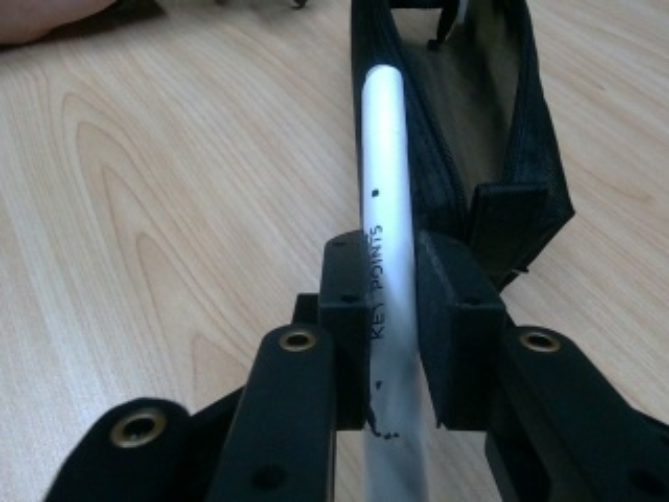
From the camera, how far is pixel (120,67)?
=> approximately 276 millimetres
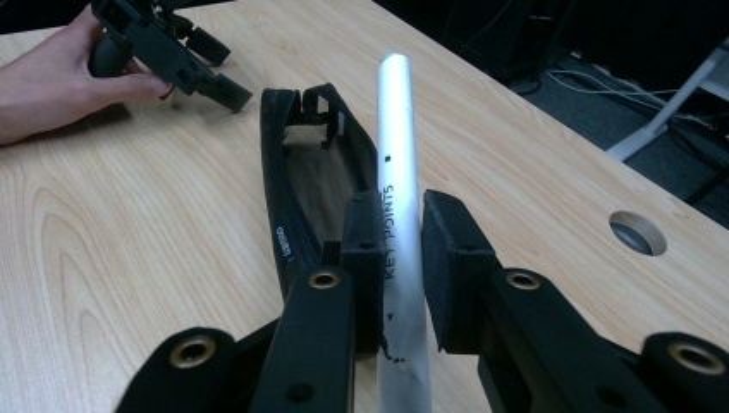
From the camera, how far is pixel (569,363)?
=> approximately 52 millimetres
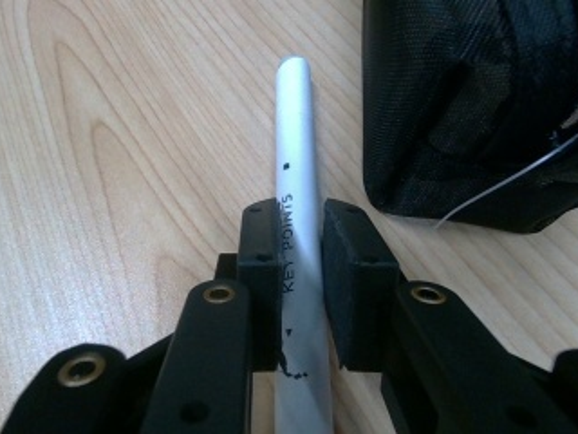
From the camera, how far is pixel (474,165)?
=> approximately 89 millimetres
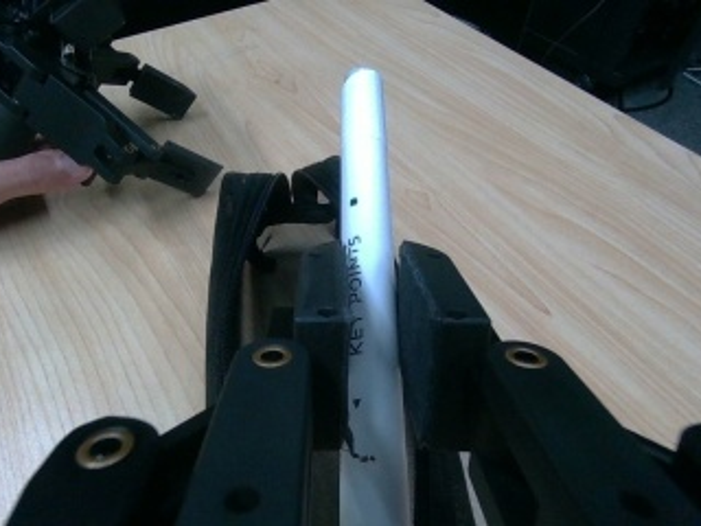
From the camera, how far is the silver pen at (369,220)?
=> approximately 112 millimetres
